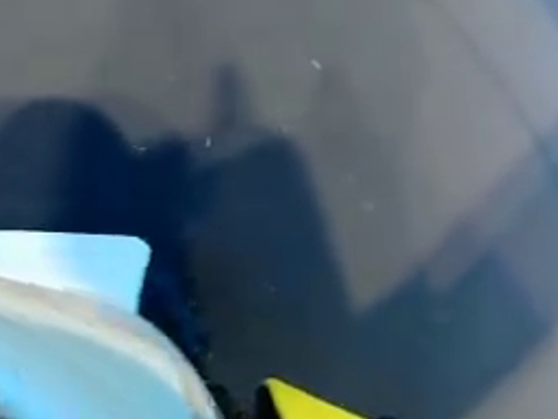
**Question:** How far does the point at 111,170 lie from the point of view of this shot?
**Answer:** roughly 143mm

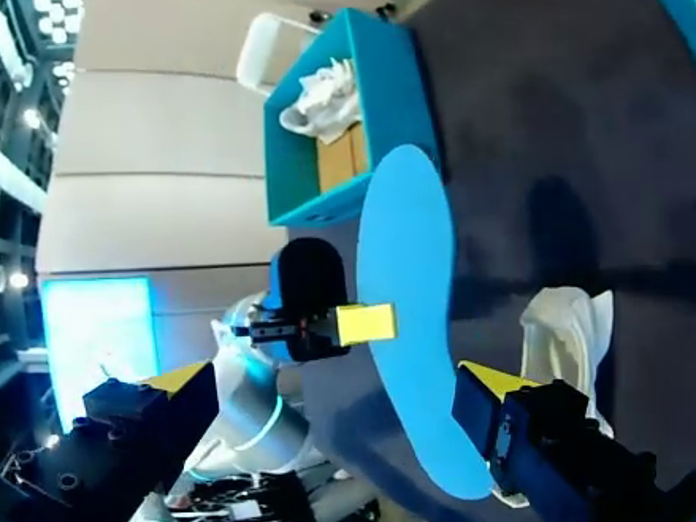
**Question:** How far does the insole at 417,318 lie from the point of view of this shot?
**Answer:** roughly 192mm

